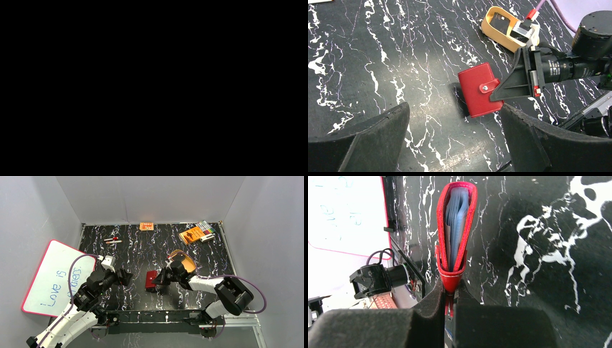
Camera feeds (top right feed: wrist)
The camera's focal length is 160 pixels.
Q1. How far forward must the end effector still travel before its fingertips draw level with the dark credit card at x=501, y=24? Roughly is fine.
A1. approx. 15 inches

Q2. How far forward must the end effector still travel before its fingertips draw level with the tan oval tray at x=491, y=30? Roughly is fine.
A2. approx. 13 inches

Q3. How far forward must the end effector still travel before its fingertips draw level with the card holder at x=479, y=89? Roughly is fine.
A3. approx. 5 inches

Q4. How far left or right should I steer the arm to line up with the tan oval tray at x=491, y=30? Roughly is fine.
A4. 4 inches right

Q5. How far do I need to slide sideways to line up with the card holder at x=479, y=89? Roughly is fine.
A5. 2 inches right

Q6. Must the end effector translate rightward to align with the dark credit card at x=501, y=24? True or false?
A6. true

